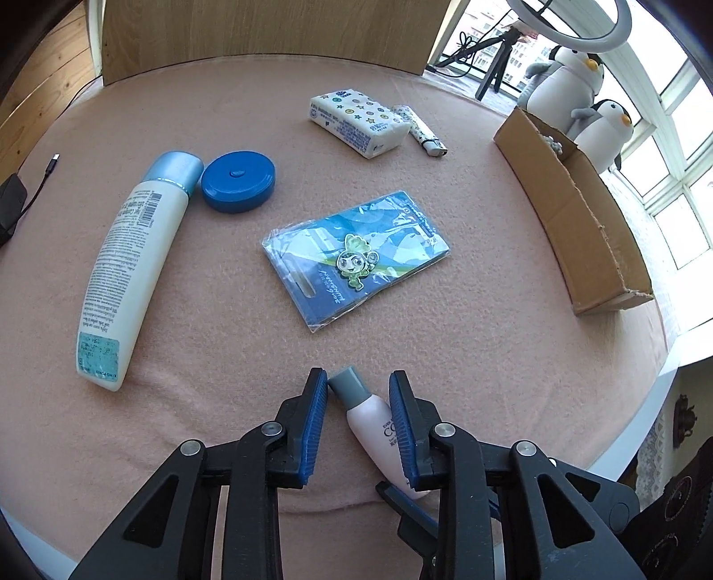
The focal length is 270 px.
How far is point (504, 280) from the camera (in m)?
0.19
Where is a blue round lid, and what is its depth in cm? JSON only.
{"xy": [239, 182], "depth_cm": 14.6}
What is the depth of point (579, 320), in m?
0.20
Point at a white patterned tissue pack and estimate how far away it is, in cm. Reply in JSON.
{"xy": [370, 127], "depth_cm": 17.7}
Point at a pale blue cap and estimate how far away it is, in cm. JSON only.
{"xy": [179, 167], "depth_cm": 12.5}
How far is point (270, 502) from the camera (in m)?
0.05
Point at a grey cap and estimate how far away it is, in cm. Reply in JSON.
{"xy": [347, 385], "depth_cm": 12.0}
